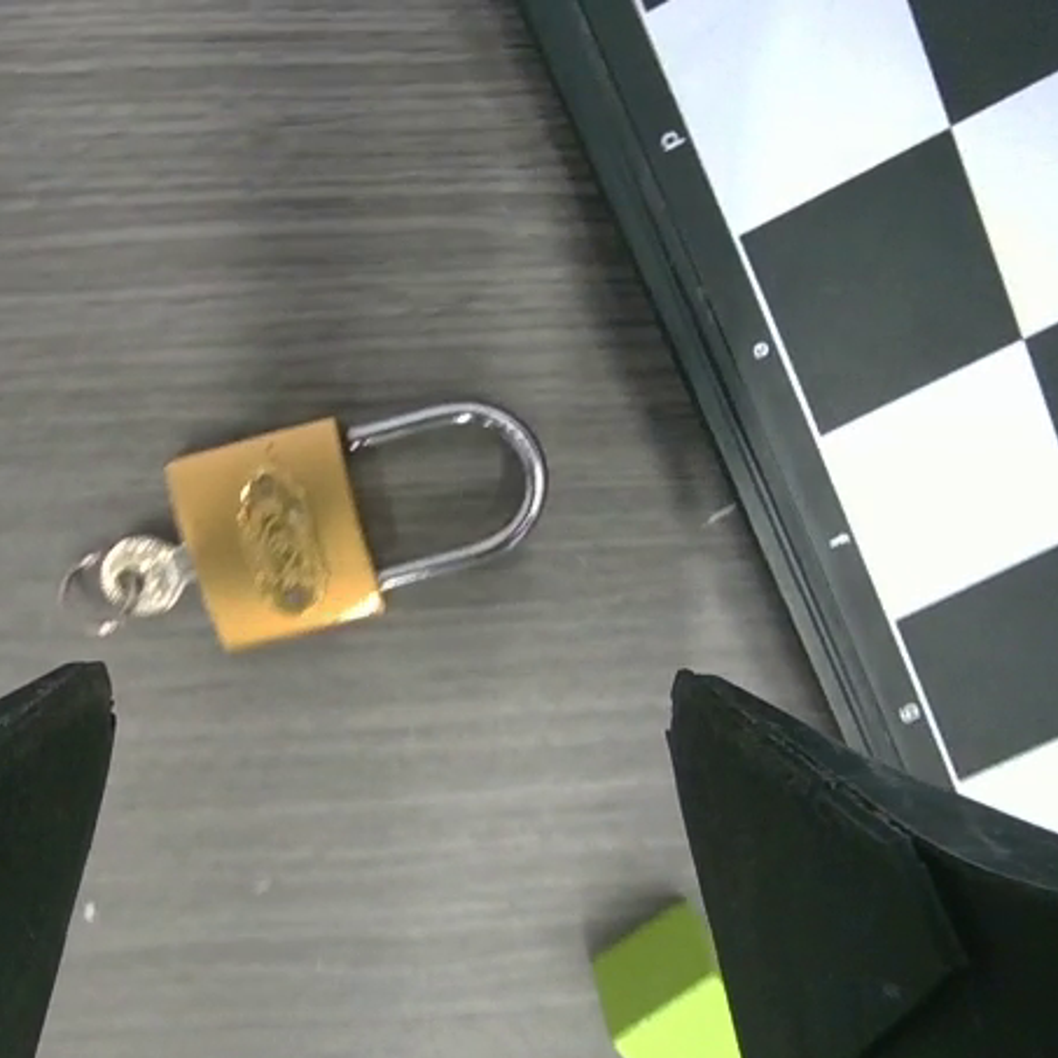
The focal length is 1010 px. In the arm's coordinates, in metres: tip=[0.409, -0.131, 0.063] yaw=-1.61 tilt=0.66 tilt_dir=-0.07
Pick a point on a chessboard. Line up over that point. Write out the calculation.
Chessboard: at (795, 444)
Going straight down, the gripper lands at: (383, 609)
Error right in the image: about 0.068 m
Error up in the image: about 0.034 m
Image right, in the arm's axes = (cos(yaw), sin(yaw)) = (cos(-1.61), sin(-1.61)) = (-0.039, -0.999)
Image up, in the arm's axes = (-sin(yaw), cos(yaw)) = (0.999, -0.039)
Move = error right * image right + error up * image up = 0.068 * (-0.039, -0.999) + 0.034 * (0.999, -0.039) = (0.031, -0.069) m
Target = tip + move = (0.409, -0.131) + (0.031, -0.069) = (0.440, -0.200) m
Distance to move = sqrt(0.031^2 + (-0.069)^2) = 0.076 m
Lined up to begin with (within 0.02 m)? 0.076 >= 0.02, so no
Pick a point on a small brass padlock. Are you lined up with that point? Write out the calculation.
Small brass padlock: at (276, 533)
Going straight down, the gripper lands at: (383, 609)
Error right in the image: about -0.019 m
Error up in the image: about 0.017 m
Image right, in the arm's axes = (cos(yaw), sin(yaw)) = (cos(-1.61), sin(-1.61)) = (-0.039, -0.999)
Image up, in the arm's axes = (-sin(yaw), cos(yaw)) = (0.999, -0.039)
Move = error right * image right + error up * image up = -0.019 * (-0.039, -0.999) + 0.017 * (0.999, -0.039) = (0.018, 0.018) m
Target = tip + move = (0.409, -0.131) + (0.018, 0.018) = (0.427, -0.113) m
Distance to move = sqrt(0.018^2 + 0.018^2) = 0.025 m
Lined up (within 0.02 m)? 0.025 >= 0.02, so no
